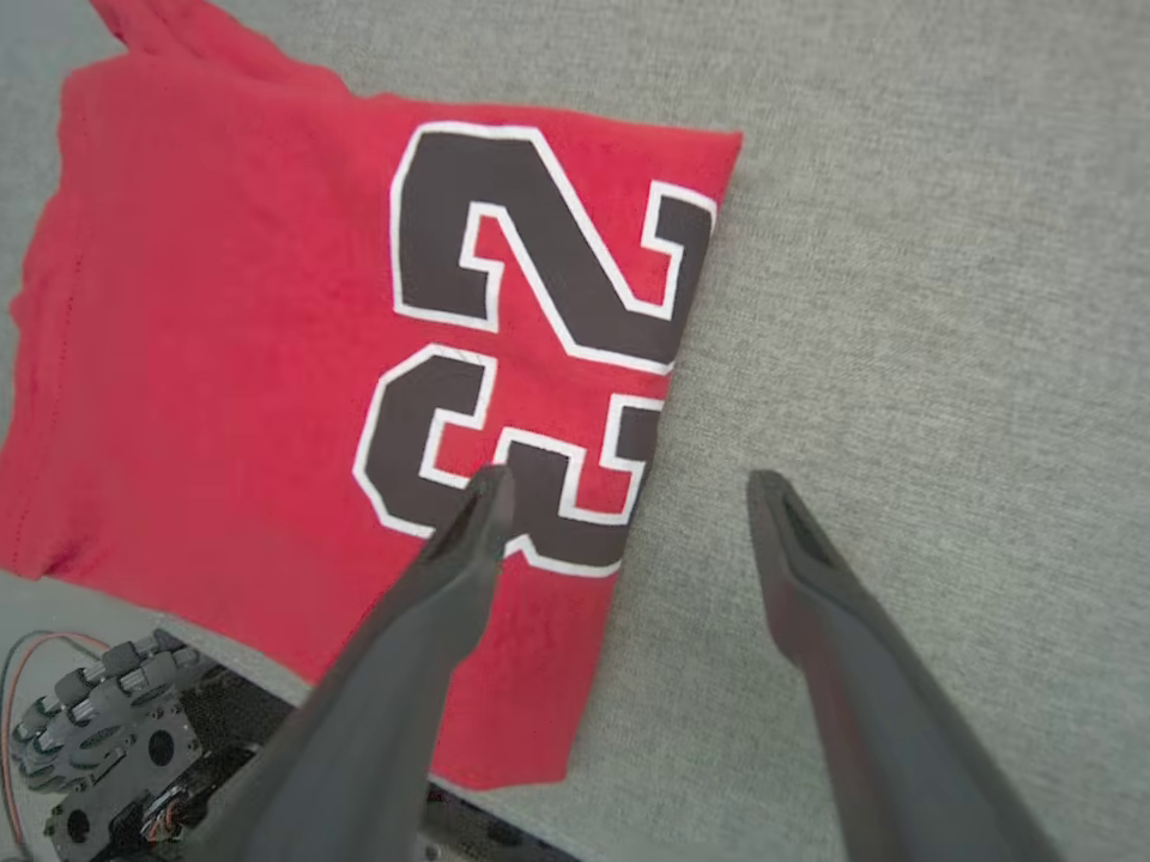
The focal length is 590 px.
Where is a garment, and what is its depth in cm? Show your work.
Position in the image: (225, 325)
Edge pixels: (255, 648), (407, 100)
Apparent size = sqrt((407 - 255)^2 + (648 - 100)^2) = 569 px
Actual size ≈ 15.3 cm
Depth = focal length * actual size / apparent size = 590 * 15.3 / 569 = 15.9 cm
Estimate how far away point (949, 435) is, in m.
0.133
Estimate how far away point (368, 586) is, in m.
0.150
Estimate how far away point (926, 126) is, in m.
0.139
